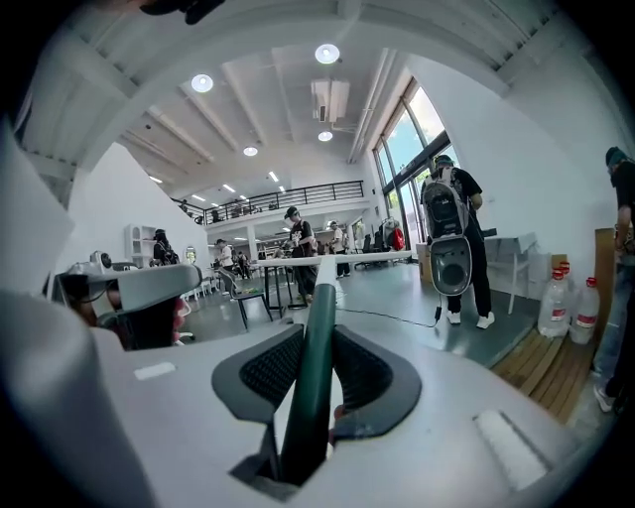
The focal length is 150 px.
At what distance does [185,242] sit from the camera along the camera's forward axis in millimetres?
3324

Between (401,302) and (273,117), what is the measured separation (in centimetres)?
686.6

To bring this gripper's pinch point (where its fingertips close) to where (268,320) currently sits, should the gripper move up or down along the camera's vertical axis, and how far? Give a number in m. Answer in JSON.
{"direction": "down", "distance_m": 0.890}

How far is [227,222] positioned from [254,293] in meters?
5.797

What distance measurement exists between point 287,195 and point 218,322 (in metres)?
5.690

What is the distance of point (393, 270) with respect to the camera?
3682mm

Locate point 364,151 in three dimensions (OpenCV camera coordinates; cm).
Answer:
(179.9, -393.9, 516.6)

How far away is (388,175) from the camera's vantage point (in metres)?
4.515

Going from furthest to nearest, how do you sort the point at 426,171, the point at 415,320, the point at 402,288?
the point at 426,171 → the point at 402,288 → the point at 415,320

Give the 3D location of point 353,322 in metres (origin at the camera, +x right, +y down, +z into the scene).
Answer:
(0.375, 0.802, 1.514)

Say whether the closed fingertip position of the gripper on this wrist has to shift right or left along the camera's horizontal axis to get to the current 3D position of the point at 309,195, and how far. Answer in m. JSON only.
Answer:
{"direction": "left", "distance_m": 0.448}

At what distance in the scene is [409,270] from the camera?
11.010ft

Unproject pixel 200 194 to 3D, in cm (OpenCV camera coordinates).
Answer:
(-703.2, -326.7, 715.6)

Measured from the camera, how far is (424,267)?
7.829 feet

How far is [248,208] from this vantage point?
6.454 meters

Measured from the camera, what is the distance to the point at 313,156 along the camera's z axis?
244.02 inches

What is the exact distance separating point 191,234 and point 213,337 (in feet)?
12.231

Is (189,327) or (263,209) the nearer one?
(189,327)

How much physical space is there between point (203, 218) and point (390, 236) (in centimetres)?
817.6

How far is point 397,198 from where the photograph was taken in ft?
13.890

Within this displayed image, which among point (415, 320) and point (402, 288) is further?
point (402, 288)

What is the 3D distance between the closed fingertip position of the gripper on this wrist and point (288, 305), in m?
2.290

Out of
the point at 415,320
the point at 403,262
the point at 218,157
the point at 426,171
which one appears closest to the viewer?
the point at 415,320

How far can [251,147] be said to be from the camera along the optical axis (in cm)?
455.4

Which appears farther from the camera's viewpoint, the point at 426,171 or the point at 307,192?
the point at 307,192

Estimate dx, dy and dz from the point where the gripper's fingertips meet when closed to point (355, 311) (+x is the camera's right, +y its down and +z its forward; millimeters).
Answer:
(472, 733, 1696)

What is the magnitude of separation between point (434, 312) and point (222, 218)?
8.187m
